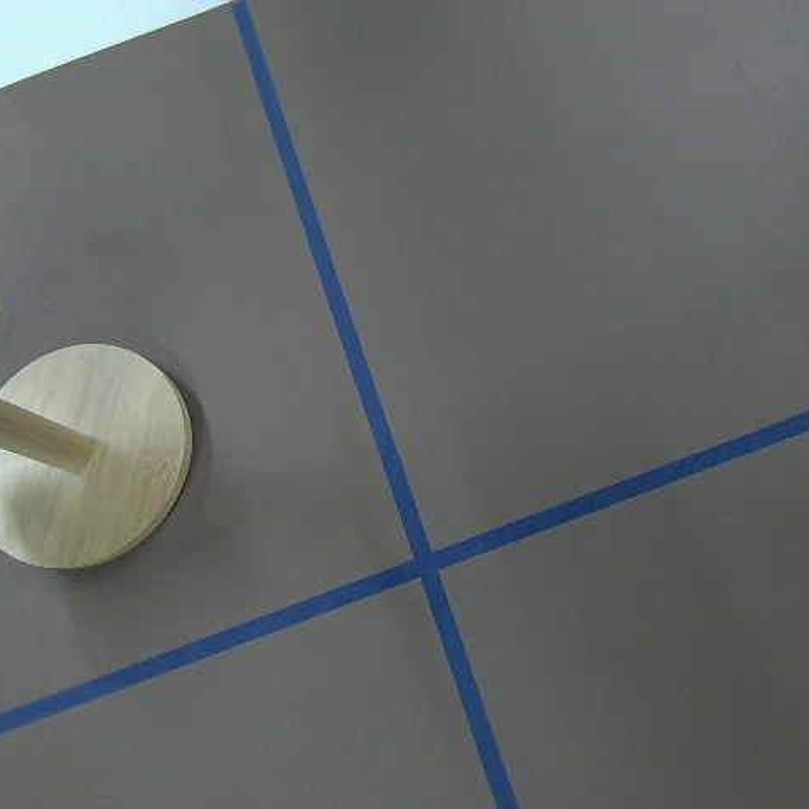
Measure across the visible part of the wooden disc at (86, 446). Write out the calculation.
Physical span ≈ 12.5 cm
Opposite edges: (27, 562), (134, 355)
Span in pixels = √((134 − 27)² + (562 − 355)²) = 233 px
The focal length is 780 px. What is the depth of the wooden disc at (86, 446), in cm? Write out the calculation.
Distance = focal length × physical span / span in pixels = 780 × 12.5 / 233 = 41.8 cm
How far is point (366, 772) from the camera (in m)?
0.390
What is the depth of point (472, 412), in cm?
43.5
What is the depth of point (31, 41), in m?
0.552
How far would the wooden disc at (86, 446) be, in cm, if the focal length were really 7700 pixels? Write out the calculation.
Distance = focal length × physical span / span in pixels = 7700 × 12.5 / 233 = 413.1 cm
